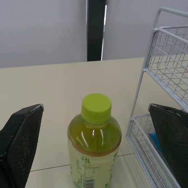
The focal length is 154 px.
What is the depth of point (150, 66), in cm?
21.2
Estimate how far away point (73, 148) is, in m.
0.173
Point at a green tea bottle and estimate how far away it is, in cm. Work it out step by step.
Location: (94, 145)
Edge pixels: (68, 140), (121, 140)
Span in the image = 121 − 68 = 53 px
True span ≈ 6.0 cm
Depth = focal length × true span / span in the image = 154 × 6.0 / 53 = 17.4 cm
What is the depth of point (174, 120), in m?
0.075
